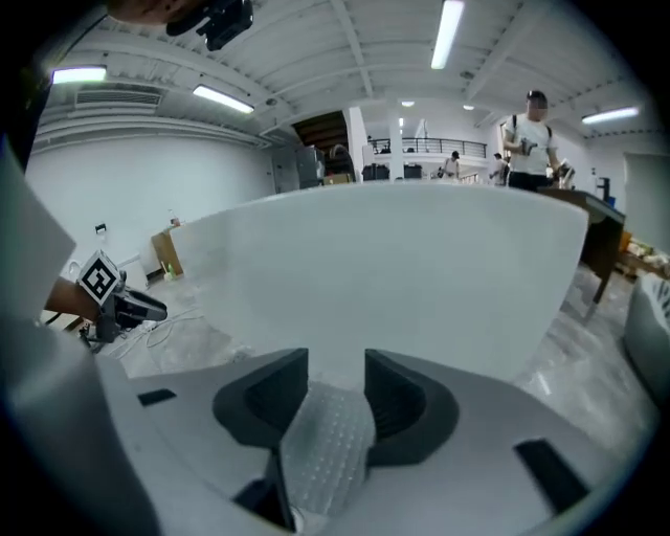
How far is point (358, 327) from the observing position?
38.5cm

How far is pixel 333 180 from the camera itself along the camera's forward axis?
9.126 ft

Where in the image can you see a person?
[532,130]

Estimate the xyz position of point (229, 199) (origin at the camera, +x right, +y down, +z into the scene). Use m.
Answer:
(-2.357, -1.509, 2.869)

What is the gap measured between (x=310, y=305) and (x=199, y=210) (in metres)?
3.365

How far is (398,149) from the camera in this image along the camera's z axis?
7.298ft

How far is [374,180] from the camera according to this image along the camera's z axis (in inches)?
107.42

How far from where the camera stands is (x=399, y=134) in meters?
2.122

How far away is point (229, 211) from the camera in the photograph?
442mm

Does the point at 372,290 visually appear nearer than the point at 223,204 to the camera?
Yes

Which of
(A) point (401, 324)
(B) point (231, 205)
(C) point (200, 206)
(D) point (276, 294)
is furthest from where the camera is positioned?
(B) point (231, 205)

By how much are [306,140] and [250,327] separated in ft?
13.870

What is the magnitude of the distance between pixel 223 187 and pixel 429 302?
394.6 cm

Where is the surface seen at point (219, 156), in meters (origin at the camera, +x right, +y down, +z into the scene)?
(-2.467, -2.331, 2.392)

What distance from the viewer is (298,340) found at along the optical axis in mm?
476

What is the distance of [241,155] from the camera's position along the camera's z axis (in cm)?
286.2

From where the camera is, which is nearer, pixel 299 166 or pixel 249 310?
pixel 249 310

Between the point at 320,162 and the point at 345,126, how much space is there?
3.353ft
